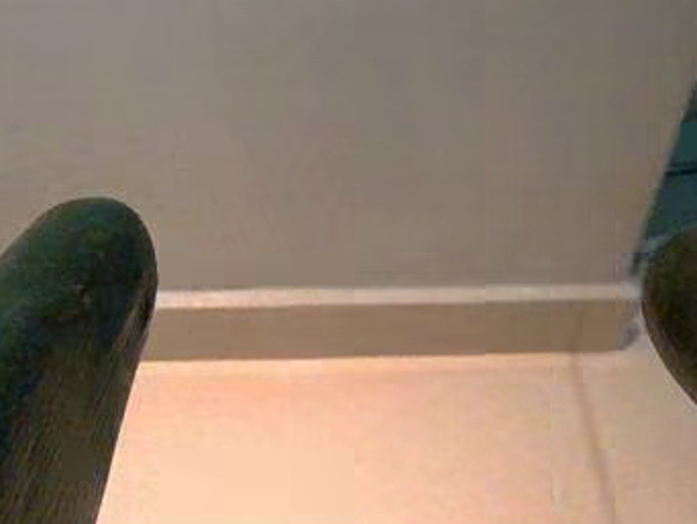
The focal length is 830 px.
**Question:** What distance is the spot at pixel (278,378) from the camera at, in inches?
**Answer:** 37 inches.

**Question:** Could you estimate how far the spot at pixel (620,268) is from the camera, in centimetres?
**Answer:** 89 centimetres.

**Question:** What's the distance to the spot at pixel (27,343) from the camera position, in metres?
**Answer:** 0.07 metres.

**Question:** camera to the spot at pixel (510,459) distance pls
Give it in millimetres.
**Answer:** 887 millimetres.

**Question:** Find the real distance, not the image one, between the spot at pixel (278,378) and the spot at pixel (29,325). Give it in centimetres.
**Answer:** 88 centimetres.

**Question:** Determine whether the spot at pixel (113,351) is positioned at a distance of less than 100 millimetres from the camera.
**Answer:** Yep.

